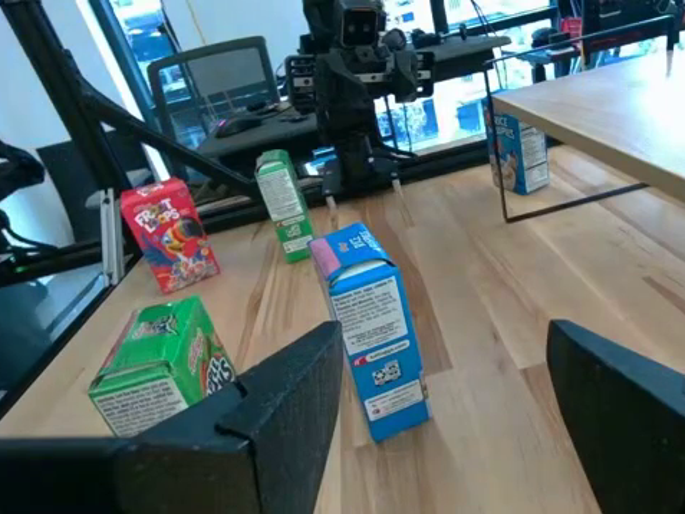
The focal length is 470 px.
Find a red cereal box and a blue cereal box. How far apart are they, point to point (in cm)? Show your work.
Red cereal box: pixel (157, 206), depth ≈ 54.5 cm
Blue cereal box: pixel (520, 138), depth ≈ 56.3 cm
Offset across the image ≈ 44.1 cm
Depth offset = 56.3 - 54.5 = 1.8 cm
Total distance = √(offset across the image² + depth offset²) = √(44.1² + 1.8²) = 44.1 cm
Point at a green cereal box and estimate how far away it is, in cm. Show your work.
Location: (280, 193)
Edges: (267, 151), (303, 257)
Apparent size = √((303 - 267)² + (257 - 151)²) = 112 px
True size ≈ 13.6 cm
Distance from the camera = focal length · true size / apparent size = 470 · 13.6 / 112 = 57.1 cm
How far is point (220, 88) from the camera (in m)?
1.709
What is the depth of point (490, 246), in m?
0.512
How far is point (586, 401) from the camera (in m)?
0.086
